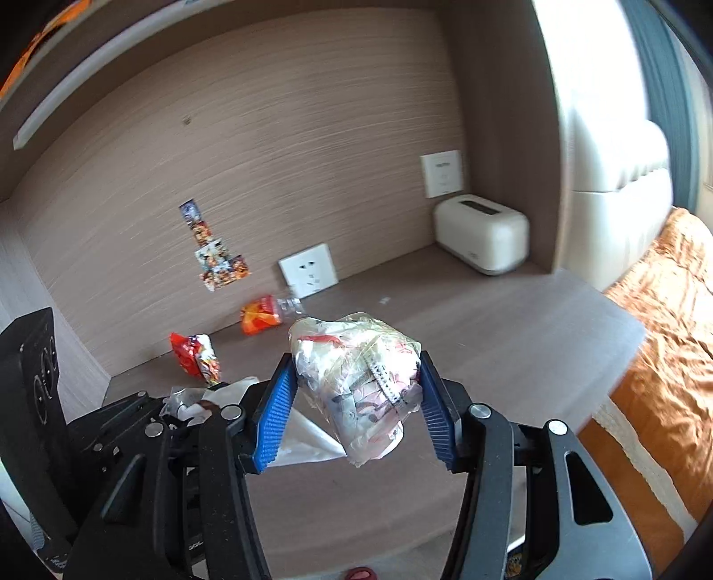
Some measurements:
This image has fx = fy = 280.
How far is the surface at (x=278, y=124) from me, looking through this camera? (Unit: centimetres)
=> 34.7
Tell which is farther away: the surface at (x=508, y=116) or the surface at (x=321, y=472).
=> surface at (x=508, y=116)
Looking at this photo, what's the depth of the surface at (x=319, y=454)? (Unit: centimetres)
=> 15.8
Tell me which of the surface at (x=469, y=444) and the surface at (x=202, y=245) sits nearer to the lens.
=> surface at (x=469, y=444)
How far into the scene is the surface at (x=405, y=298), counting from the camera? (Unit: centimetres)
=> 43.5
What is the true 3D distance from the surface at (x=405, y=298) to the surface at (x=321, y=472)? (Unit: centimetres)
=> 28.8
